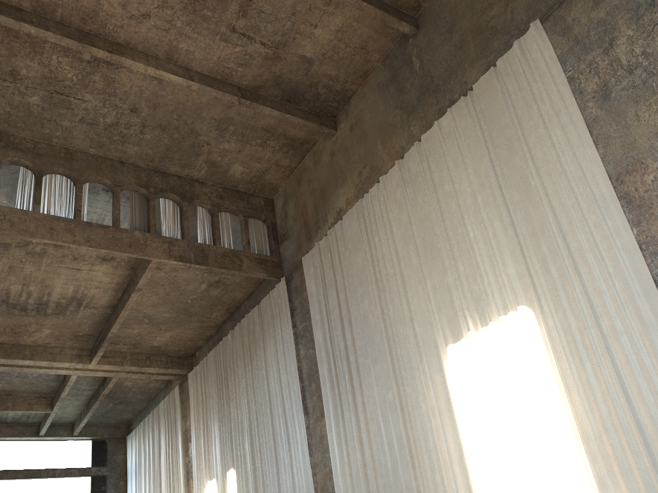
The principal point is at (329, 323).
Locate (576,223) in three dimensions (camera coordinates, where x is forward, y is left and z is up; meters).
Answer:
(8.06, -3.53, 1.42)

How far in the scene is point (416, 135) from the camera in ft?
37.9

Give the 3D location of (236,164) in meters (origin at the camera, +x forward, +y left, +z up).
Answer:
(15.32, 2.50, 4.30)

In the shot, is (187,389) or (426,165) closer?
(426,165)

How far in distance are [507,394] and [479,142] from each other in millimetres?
4378

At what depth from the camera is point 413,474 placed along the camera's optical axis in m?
10.3

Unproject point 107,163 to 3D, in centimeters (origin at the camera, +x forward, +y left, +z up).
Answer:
(1430, 561, 404)

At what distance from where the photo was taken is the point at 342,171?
13.8 metres

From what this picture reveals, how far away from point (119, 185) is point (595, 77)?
10.9 m

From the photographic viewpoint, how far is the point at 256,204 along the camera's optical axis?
16.4 meters

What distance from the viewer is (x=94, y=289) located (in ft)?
52.1

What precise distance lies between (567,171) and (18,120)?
11808mm

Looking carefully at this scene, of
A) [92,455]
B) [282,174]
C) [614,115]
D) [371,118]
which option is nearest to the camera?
[614,115]

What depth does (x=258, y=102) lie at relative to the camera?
1307 cm

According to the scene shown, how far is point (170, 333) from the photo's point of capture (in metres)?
19.2

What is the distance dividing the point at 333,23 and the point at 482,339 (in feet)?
24.3

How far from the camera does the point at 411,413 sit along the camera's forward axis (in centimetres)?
1060

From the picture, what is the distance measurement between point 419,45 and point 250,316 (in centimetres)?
877

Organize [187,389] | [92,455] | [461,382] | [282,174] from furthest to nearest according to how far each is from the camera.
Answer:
[92,455]
[187,389]
[282,174]
[461,382]

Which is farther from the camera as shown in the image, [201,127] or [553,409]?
[201,127]

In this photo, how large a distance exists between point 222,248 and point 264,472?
6.10 m

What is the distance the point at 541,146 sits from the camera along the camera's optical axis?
868cm

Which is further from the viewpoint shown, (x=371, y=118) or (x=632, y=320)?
(x=371, y=118)
